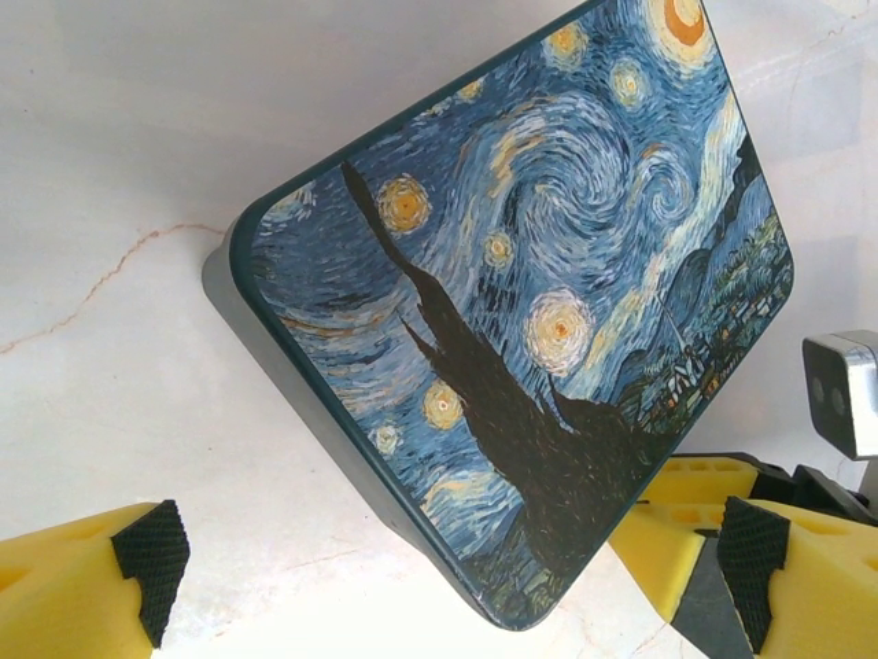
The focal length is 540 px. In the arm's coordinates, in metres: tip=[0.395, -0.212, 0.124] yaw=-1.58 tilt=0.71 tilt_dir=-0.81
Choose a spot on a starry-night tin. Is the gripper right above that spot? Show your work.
Starry-night tin: at (508, 294)
Spot straight below the gripper: (370, 486)
Gap right in the picture ≈ 0.037 m
Gap up in the picture ≈ 0.044 m
Picture right, in the arm's axes = (cos(yaw), sin(yaw)) = (cos(-1.58), sin(-1.58)) = (-0.009, -1.000)
Picture up, in the arm's axes = (-sin(yaw), cos(yaw)) = (1.000, -0.009)
Move = gap right × picture right + gap up × picture up = 0.037 × (-0.009, -1.000) + 0.044 × (1.000, -0.009) = (0.044, -0.037) m
Goal = tip + move = (0.395, -0.212) + (0.044, -0.037) = (0.439, -0.249) m
Length of the move = √(0.044² + (-0.037)²) = 0.057 m
Lined up (within 0.02 m)? 0.057 ≥ 0.02, so no
